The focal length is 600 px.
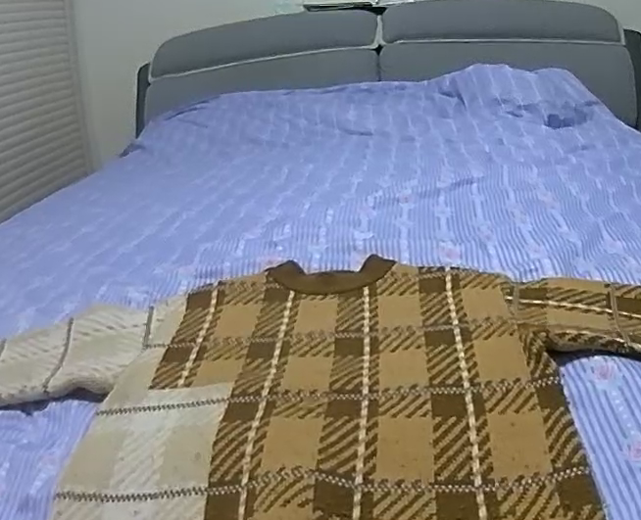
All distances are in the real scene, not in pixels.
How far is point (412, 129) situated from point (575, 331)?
1050mm

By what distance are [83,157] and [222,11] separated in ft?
2.886

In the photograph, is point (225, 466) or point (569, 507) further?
point (225, 466)

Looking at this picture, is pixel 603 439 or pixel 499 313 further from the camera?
pixel 499 313

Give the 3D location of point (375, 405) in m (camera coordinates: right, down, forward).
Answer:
(0.040, 0.108, 0.441)

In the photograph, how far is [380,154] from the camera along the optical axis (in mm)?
1217

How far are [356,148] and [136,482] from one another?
1014 mm

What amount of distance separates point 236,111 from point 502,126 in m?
0.887

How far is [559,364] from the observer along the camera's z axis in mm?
453

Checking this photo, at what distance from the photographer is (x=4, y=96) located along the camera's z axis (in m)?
2.021

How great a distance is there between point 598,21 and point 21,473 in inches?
86.86

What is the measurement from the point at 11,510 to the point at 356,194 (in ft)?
2.235

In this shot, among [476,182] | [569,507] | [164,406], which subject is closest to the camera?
[569,507]

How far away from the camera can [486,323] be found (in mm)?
518

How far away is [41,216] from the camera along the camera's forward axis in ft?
4.030

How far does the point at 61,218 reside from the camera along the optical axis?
1.153 meters

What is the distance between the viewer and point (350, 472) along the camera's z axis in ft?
1.243

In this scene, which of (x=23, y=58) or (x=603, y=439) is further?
(x=23, y=58)

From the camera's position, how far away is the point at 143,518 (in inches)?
14.67

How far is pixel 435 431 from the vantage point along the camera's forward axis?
406mm

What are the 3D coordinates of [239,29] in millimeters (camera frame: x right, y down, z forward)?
(-327, -877, 2180)

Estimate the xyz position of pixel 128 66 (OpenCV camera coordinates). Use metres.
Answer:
(-0.855, -0.864, 2.485)

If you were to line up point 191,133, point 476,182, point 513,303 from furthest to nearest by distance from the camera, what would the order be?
point 191,133, point 476,182, point 513,303
